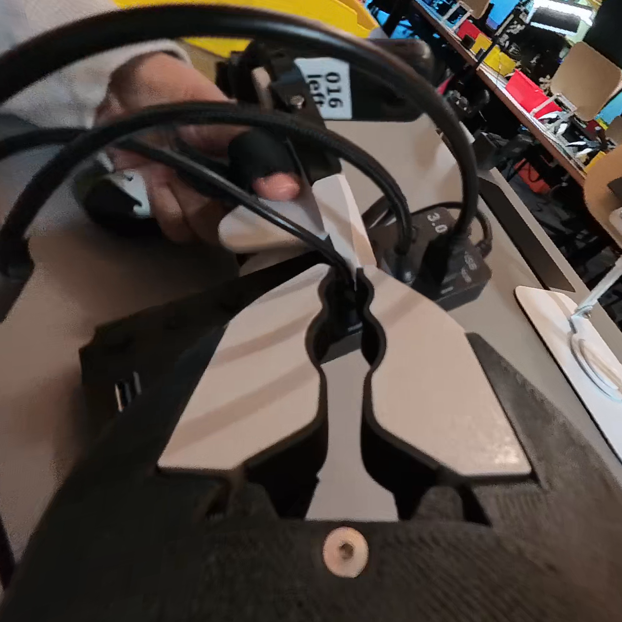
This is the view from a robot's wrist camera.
- How far is the spot at pixel x=404, y=35 from me, looking through this camera? [inches]
- 155.1 inches
- At what distance from the camera does the spot at pixel x=210, y=62 appear? [inches]
- 14.8 inches
- Given the spot at pixel x=553, y=0 and the spot at pixel x=524, y=387, return the one farther from the camera.
- the spot at pixel x=553, y=0
- Note to self: check how much farther the spot at pixel x=578, y=342 is from the camera than the spot at pixel x=390, y=604. [inches]
- 14.9 inches
